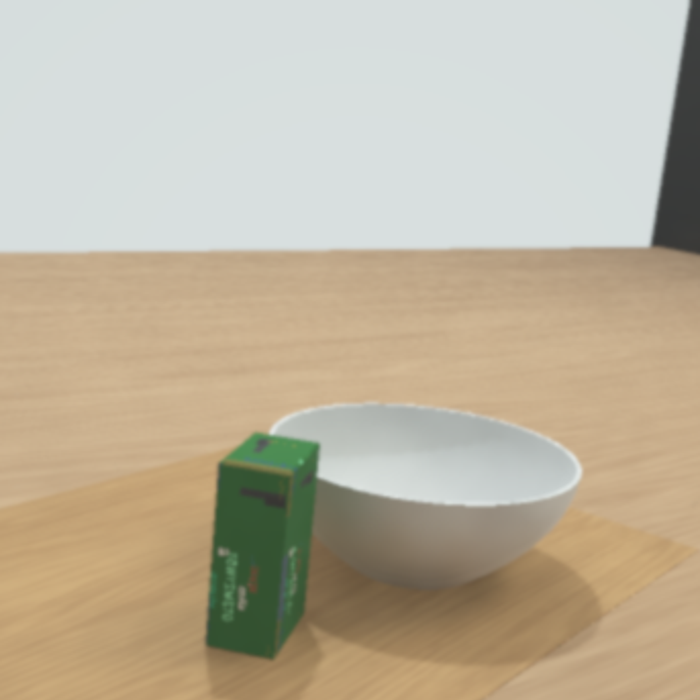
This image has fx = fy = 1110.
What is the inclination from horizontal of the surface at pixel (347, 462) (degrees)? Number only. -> 55
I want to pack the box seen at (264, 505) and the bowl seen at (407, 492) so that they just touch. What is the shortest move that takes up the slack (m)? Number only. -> 0.008
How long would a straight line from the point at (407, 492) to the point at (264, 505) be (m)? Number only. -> 0.149
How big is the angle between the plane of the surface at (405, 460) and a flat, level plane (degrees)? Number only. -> 55
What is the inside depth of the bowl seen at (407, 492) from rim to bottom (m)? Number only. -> 0.045
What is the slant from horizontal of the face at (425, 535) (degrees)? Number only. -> 67
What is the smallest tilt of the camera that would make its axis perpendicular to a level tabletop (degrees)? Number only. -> 77
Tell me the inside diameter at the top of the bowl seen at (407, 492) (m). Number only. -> 0.121
